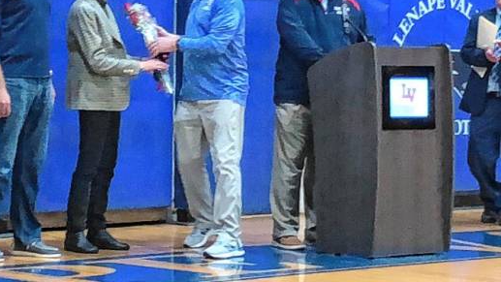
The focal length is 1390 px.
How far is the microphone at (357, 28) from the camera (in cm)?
806.2
